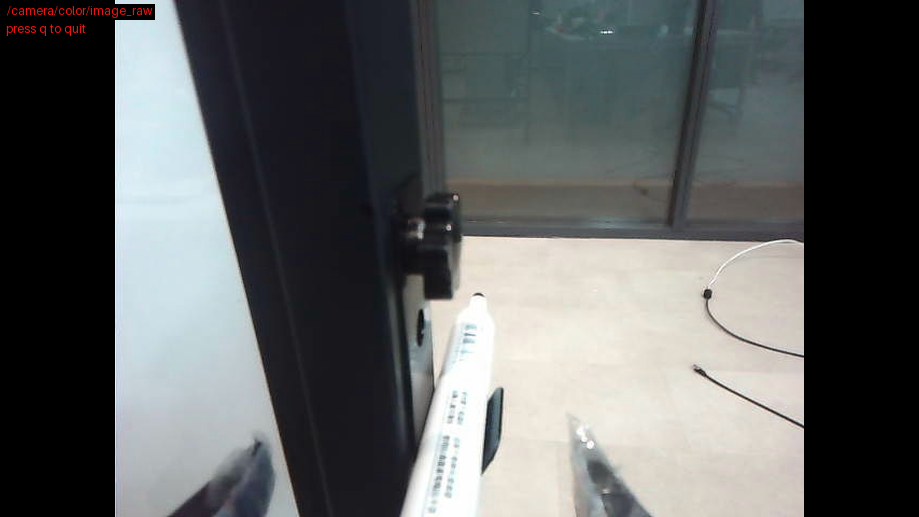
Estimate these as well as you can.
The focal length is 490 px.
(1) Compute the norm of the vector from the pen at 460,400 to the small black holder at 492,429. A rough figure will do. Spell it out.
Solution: Eleven millimetres
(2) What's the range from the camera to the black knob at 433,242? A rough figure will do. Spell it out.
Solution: Ninety-seven millimetres
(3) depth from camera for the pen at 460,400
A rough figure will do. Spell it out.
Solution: One hundred twenty-six millimetres
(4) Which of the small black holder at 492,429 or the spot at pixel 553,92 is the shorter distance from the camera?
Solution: The small black holder at 492,429
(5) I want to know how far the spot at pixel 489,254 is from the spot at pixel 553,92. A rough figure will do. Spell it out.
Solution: Seven hundred five millimetres
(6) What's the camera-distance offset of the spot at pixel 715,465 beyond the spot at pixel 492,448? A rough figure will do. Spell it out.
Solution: Nine hundred eighty-two millimetres
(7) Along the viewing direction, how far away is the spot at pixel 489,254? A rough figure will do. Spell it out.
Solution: Two thousand eighty-five millimetres
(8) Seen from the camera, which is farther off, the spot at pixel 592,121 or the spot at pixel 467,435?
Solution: The spot at pixel 592,121
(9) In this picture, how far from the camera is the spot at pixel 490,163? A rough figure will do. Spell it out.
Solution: Two thousand eighty-five millimetres
